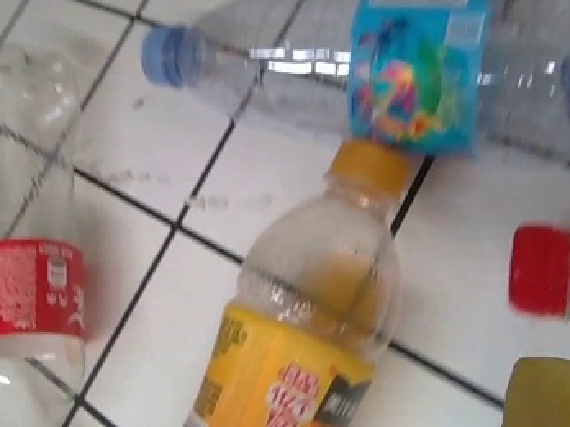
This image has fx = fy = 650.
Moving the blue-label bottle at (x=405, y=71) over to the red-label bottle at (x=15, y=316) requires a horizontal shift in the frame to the left.
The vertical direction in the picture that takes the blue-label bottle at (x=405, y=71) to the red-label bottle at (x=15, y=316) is down.
